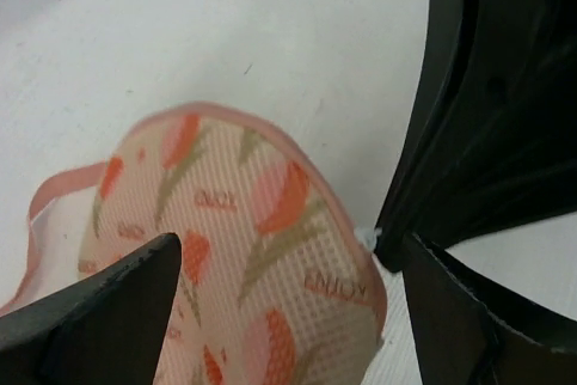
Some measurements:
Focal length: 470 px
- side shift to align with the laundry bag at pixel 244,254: Left: 0.021 m.
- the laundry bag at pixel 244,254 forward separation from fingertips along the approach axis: 0.008 m.
